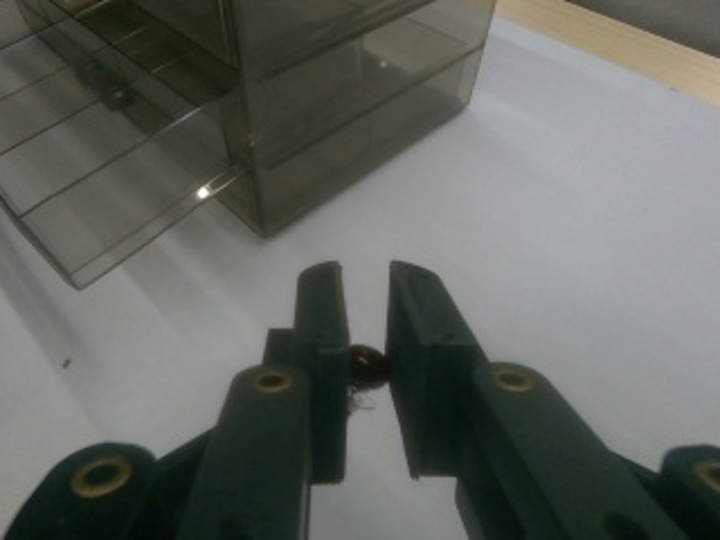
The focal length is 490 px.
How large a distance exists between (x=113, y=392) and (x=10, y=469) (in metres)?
0.04

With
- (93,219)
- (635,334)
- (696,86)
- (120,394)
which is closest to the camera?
(93,219)

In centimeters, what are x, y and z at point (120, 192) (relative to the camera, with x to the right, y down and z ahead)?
(-6.9, -2.2, 13.4)

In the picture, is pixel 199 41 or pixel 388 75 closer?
pixel 199 41

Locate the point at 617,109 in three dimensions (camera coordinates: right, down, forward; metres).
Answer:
(0.132, -0.083, 0.262)

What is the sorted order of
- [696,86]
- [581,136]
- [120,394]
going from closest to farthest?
[120,394], [581,136], [696,86]

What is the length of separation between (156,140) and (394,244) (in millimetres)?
100

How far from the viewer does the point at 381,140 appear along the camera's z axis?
0.694ft

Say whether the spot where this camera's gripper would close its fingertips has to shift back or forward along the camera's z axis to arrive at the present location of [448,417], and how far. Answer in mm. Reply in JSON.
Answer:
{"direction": "back", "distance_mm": 36}

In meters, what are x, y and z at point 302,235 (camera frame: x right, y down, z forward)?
(-0.024, -0.014, 0.200)

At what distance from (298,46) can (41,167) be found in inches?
5.82

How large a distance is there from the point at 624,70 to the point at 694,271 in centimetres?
14.0

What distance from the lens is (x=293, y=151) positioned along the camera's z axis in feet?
0.57

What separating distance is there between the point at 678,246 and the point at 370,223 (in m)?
0.12

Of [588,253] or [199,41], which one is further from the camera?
[588,253]

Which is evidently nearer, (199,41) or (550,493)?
(550,493)

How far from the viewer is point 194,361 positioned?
164mm

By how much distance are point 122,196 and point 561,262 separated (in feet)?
0.53

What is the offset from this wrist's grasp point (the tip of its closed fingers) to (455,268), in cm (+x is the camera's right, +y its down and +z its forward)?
(3.7, -0.7, 8.1)

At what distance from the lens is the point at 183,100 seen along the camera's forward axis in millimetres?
168

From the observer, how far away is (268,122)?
15.5 cm

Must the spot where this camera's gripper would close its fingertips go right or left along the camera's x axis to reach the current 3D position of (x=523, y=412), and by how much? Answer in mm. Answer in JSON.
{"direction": "right", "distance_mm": 21}

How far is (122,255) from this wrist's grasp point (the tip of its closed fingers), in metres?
0.08

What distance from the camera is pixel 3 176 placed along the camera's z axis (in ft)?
0.69

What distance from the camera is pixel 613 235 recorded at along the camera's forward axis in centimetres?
20.9

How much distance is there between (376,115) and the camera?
0.20 m

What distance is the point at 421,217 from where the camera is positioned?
8.23 inches
